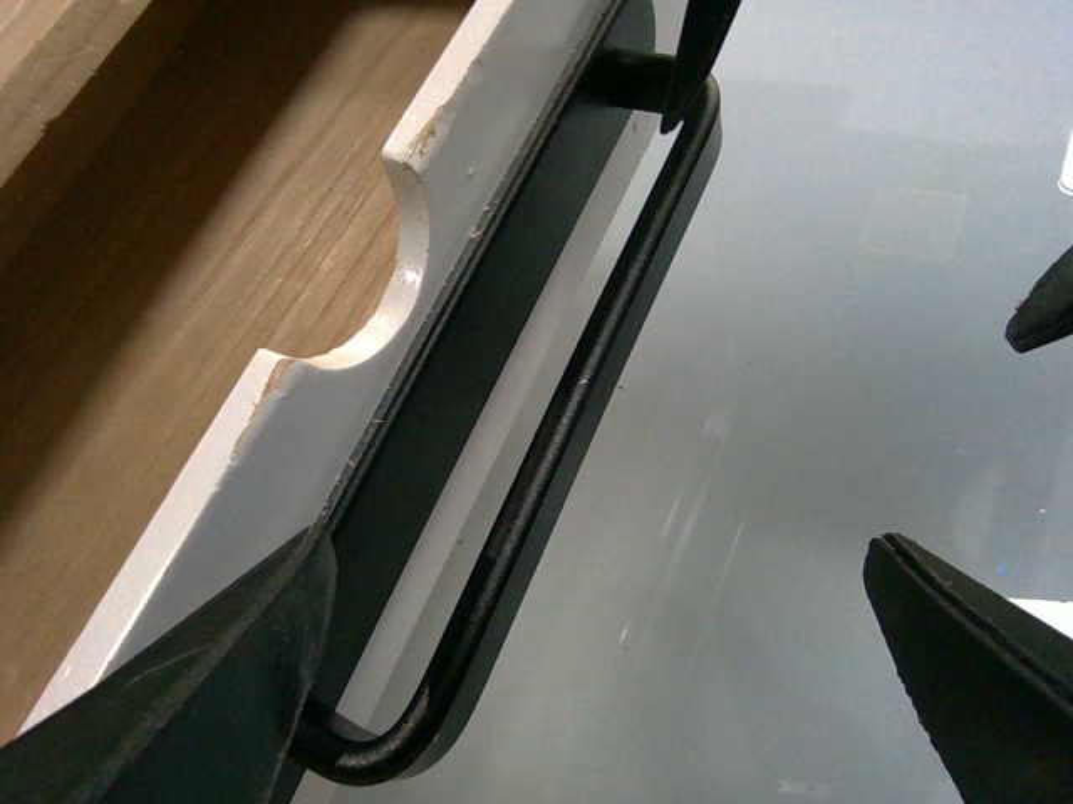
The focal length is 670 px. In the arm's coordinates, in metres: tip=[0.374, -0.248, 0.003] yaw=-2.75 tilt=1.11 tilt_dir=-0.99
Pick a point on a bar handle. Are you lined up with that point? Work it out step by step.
Bar handle: pixel (572, 411)
Spot straight below the gripper: (721, 711)
Error right in the image ≈ -0.005 m
Error up in the image ≈ 0.030 m
Image right, in the arm's axes = (cos(yaw), sin(yaw)) = (cos(-2.75), sin(-2.75)) = (-0.924, -0.382)
Image up, in the arm's axes = (-sin(yaw), cos(yaw)) = (0.382, -0.924)
Move = error right × image right + error up × image up = -0.005 × (-0.924, -0.382) + 0.030 × (0.382, -0.924) = (0.016, -0.026) m
Goal = tip + move = (0.374, -0.248) + (0.016, -0.026) = (0.390, -0.274) m
Length of the move = √(0.016² + (-0.026)²) = 0.031 m
Lined up (within 0.02 m)? 0.031 ≥ 0.02, so no
